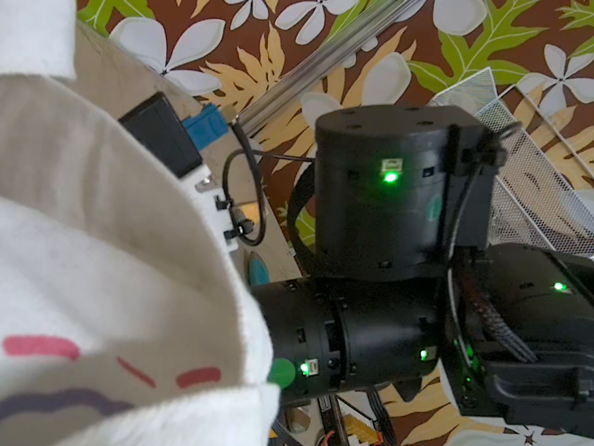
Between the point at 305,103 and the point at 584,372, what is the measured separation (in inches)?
30.12

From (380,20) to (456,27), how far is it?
4.86 inches

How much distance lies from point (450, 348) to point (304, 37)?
705 mm

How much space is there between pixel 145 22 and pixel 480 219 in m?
0.57

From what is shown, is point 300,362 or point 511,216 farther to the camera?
point 511,216

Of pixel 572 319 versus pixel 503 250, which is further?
pixel 503 250

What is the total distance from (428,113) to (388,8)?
28.13 inches

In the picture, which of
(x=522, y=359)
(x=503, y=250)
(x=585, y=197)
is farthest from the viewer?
(x=585, y=197)

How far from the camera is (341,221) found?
0.19 m

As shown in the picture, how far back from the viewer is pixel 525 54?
2.501ft

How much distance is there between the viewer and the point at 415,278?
20.6cm

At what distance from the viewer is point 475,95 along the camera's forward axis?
28.67 inches

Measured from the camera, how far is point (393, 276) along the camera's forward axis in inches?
7.51

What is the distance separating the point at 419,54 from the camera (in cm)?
82.8

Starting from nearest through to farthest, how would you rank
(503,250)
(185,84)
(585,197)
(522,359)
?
(522,359)
(503,250)
(585,197)
(185,84)

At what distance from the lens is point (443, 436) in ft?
2.34

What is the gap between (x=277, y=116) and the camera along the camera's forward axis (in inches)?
36.15

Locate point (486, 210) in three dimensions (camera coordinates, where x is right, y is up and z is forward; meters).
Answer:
(0.074, 0.003, 0.194)

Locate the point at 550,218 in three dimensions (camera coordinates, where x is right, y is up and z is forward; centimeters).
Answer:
(35.5, 0.1, 70.3)

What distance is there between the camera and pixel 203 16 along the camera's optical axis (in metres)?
0.67

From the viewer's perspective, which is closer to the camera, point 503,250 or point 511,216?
point 503,250

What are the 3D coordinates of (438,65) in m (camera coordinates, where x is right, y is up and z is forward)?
(0.224, 0.234, 0.813)

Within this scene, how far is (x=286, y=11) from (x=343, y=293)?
0.64 m
